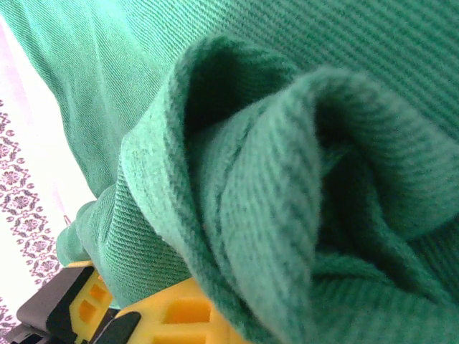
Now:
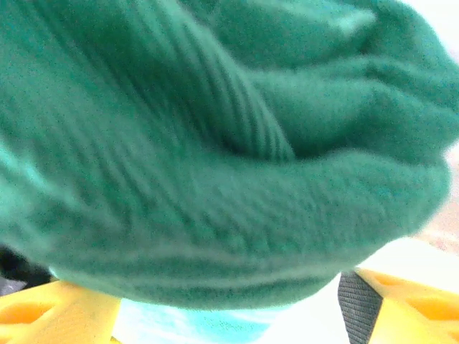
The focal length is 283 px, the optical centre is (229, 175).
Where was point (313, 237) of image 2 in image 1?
out of view
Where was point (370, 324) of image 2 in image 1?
on the gripper
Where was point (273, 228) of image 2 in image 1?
out of view
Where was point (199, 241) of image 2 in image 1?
out of view
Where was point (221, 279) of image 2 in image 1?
out of view
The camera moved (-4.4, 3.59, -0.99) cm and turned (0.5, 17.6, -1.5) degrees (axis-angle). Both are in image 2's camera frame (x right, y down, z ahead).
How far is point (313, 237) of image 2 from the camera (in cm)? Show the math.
Match in image 1: out of view, so can't triangulate
Depth by eye ≈ 6.6 cm
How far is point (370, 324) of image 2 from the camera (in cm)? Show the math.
Match in image 1: it moves with the camera, so can't triangulate
Depth by eye ≈ 7.5 cm
